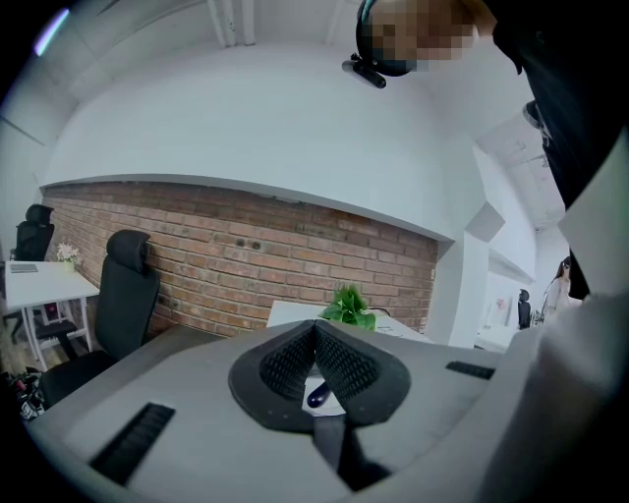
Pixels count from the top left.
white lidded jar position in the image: not in frame
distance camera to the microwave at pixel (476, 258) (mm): microwave not visible
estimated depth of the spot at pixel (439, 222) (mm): 649
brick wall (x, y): (247, 255)
